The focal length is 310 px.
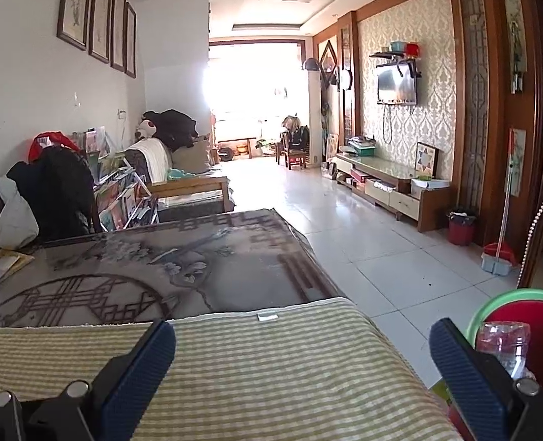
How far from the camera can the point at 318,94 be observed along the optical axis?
15.921 ft

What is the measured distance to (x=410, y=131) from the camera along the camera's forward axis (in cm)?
295.5

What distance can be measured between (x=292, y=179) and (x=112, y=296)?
408.3cm

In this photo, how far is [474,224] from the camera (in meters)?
2.072

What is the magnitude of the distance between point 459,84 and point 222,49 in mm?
3754

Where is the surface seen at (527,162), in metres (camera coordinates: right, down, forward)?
(1.726, -0.421, 1.587)

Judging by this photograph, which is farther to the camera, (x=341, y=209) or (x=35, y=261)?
(x=341, y=209)

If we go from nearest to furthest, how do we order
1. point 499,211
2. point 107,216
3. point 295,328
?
point 295,328
point 107,216
point 499,211

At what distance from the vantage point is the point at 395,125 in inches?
125.55

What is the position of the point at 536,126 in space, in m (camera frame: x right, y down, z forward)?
(1.736, -0.661, 1.471)

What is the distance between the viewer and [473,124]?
2.026 meters

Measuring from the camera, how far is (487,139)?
1903mm

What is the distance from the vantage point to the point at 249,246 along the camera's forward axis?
2.033 feet

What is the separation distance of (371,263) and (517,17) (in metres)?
2.149

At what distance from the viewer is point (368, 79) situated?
3580 mm

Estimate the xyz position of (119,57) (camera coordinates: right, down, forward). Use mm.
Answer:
(-1347, -1401, 2224)

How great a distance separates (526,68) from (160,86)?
11.695 feet

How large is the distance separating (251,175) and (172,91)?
181.8cm

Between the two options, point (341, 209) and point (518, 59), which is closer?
point (518, 59)

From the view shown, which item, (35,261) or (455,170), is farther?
(455,170)

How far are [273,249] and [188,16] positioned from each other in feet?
11.336

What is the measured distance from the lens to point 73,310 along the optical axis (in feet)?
1.394

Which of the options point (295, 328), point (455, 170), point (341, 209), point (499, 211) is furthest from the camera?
point (341, 209)
